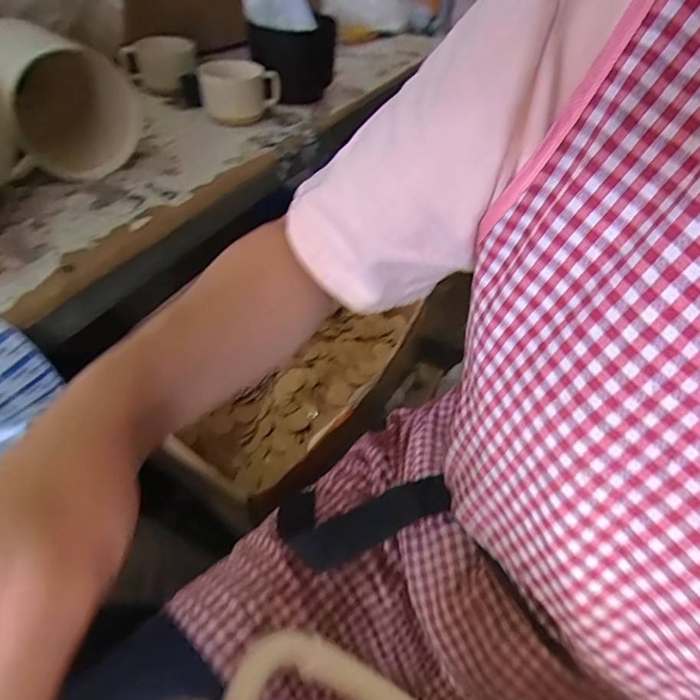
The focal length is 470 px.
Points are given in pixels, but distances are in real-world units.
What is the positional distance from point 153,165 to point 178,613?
52.4 cm

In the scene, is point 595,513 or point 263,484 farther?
point 263,484

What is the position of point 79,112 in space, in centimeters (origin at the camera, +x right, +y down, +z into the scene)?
(-38.9, -34.2, 67.2)

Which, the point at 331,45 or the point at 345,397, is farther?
the point at 331,45

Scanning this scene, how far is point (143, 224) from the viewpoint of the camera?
502 mm

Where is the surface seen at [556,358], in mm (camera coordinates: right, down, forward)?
(89, 3, 201)

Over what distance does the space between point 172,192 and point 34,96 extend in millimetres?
244

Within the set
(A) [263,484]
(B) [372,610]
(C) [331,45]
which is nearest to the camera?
(B) [372,610]

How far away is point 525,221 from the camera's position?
0.22 metres

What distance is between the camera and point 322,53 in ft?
2.47

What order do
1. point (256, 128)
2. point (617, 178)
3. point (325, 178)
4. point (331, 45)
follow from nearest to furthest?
point (617, 178)
point (325, 178)
point (256, 128)
point (331, 45)

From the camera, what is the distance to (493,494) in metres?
0.25

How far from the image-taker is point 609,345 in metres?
0.18

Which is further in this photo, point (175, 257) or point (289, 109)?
point (289, 109)

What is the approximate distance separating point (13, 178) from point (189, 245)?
0.21m

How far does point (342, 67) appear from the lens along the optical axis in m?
0.83

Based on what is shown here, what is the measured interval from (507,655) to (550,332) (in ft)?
0.72

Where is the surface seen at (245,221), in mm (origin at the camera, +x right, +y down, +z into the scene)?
(-135, -166, 604)

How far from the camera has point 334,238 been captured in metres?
0.28

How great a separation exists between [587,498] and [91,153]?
36.41 inches

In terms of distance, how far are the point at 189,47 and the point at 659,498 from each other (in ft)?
2.91

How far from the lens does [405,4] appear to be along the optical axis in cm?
114.9

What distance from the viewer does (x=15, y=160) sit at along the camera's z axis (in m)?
0.52
